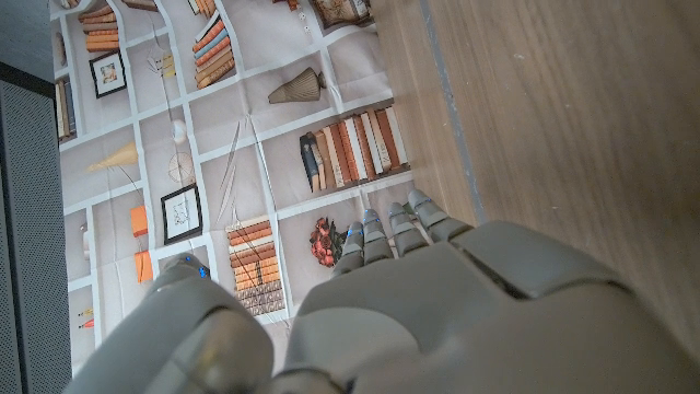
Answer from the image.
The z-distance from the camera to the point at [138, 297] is 21.7 in.
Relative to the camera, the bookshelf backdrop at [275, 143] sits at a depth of 21.6 in.
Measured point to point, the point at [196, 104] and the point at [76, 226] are 15.9 in apart.
